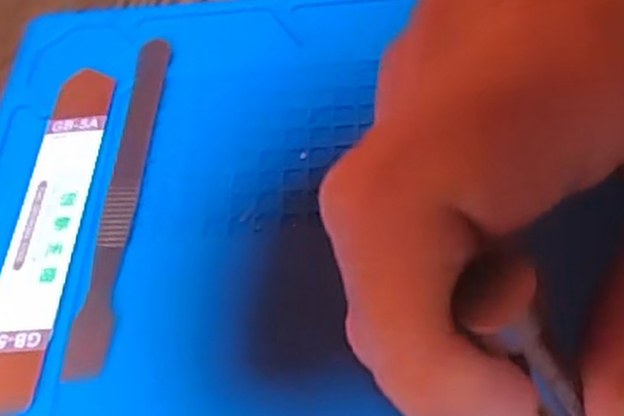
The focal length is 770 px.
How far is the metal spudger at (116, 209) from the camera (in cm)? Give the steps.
Opposite edges: (164, 39), (78, 382)
Actual size ≈ 11.1 cm
Apparent size = √((164 - 78)² + (382 - 39)²) = 354 px
Distance = focal length · actual size / apparent size = 770 · 11.1 / 354 = 24.1 cm
